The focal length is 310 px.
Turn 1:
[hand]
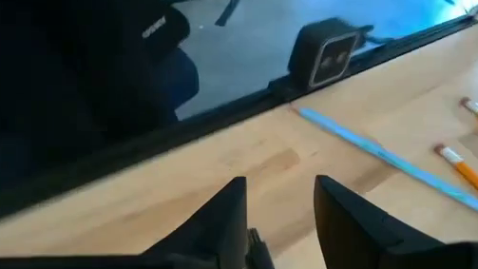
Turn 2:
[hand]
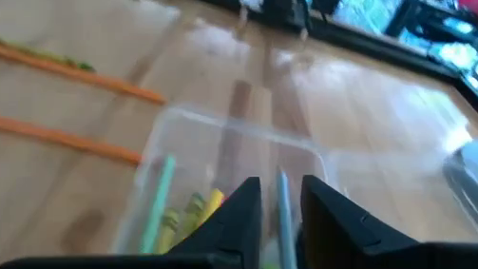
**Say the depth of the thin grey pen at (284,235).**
0.194 m.

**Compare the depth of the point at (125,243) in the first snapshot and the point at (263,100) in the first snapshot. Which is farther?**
The point at (263,100) in the first snapshot.

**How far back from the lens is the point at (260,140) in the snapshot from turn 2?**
0.280 m.

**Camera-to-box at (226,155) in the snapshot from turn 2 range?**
0.253 m.

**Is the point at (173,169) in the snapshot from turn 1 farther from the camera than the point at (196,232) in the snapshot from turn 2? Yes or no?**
Yes.

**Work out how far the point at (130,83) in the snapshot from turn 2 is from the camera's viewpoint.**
0.290 m.

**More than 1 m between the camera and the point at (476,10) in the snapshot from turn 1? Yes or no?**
No.

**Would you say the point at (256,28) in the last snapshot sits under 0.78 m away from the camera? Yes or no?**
Yes.

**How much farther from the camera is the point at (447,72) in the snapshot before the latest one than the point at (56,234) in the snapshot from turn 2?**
0.149 m.

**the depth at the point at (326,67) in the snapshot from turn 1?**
0.247 m.

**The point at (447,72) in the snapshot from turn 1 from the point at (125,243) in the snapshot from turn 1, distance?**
0.343 m.

